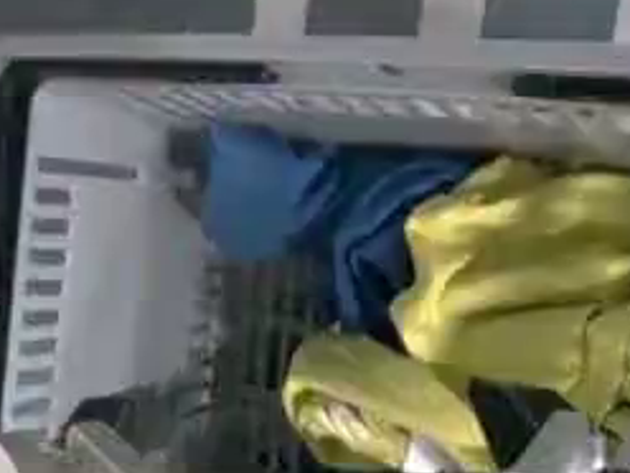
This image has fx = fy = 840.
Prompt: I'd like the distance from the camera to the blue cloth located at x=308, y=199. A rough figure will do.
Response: Approx. 52 centimetres.

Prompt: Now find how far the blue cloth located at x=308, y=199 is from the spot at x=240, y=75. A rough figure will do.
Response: Approx. 15 centimetres.

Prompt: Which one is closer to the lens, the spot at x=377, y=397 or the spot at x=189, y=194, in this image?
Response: The spot at x=377, y=397.

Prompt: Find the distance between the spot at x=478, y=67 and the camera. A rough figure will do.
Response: Approx. 31 centimetres.

